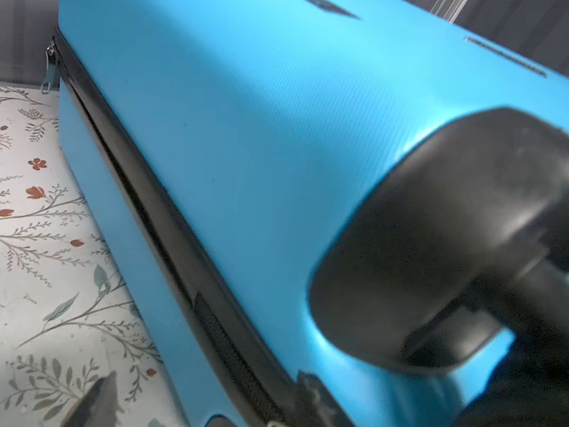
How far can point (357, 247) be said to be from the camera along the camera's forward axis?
0.108m

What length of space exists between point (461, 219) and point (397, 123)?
0.089 ft

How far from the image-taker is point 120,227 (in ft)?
0.746

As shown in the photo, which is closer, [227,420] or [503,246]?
[503,246]

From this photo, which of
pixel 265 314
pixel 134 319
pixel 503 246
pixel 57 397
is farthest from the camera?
pixel 134 319

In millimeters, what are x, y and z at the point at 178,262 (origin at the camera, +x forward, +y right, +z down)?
(160, -50, 21)

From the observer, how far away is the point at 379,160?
0.101 meters

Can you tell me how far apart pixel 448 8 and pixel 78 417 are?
916mm

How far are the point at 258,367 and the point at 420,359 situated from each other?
5.3cm

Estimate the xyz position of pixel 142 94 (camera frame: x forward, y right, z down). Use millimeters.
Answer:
(167, -72, -57)

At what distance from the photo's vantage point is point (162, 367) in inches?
9.02

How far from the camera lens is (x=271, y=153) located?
117 mm

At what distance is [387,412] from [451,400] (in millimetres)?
25

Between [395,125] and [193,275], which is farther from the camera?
[193,275]

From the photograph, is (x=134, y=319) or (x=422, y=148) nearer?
(x=422, y=148)

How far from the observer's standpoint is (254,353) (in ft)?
0.447

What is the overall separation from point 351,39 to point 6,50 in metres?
0.462

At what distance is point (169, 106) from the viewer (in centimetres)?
15.3

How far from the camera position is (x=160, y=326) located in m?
0.210

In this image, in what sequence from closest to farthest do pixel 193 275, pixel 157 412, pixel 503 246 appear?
pixel 503 246 < pixel 193 275 < pixel 157 412

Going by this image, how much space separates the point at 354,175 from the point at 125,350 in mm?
198

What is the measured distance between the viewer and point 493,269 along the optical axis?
102 mm

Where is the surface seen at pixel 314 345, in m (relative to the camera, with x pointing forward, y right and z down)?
(0.124, 0.008, 0.040)
